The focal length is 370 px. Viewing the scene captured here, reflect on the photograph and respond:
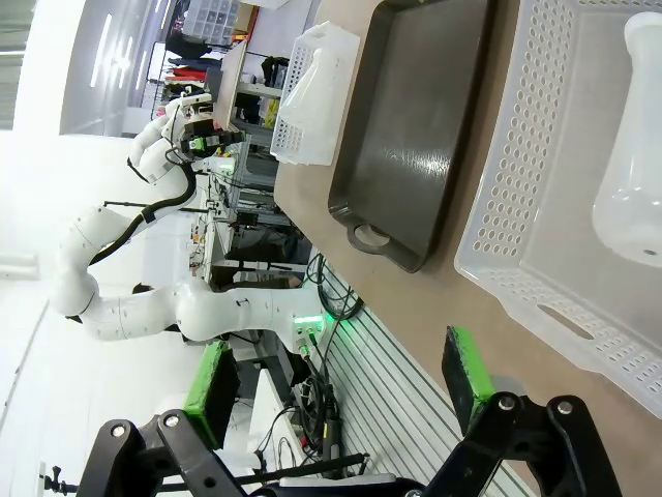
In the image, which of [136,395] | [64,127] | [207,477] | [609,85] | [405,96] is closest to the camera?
[207,477]

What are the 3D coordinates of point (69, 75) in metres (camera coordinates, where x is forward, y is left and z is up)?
(3.254, 3.079, 2.161)

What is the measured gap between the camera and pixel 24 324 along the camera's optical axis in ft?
9.073

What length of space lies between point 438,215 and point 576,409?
341mm

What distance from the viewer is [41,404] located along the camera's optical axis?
2.180 meters

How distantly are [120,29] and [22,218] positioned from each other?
3.200 m

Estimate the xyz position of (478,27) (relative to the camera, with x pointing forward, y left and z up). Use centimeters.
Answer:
(36.5, -17.5, 27.7)

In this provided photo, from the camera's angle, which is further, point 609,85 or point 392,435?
point 392,435

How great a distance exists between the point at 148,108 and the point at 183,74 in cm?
238.9

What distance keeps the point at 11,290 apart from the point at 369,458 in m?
4.317

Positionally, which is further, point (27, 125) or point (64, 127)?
point (64, 127)

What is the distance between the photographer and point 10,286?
3112 mm

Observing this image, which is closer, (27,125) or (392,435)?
(392,435)

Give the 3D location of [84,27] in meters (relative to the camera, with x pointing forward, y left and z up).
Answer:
(3.139, 2.950, 2.759)

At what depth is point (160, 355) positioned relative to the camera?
3378 millimetres

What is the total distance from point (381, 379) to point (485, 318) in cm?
44.8

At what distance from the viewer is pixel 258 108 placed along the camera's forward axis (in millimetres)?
4076

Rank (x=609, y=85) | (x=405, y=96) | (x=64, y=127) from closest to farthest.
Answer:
(x=609, y=85) → (x=405, y=96) → (x=64, y=127)

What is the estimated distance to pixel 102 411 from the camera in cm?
244.7

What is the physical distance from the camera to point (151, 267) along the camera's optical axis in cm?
347.6

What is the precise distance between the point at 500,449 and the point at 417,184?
0.429 m

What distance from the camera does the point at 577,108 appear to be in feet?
0.855

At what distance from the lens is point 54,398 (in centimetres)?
230.0
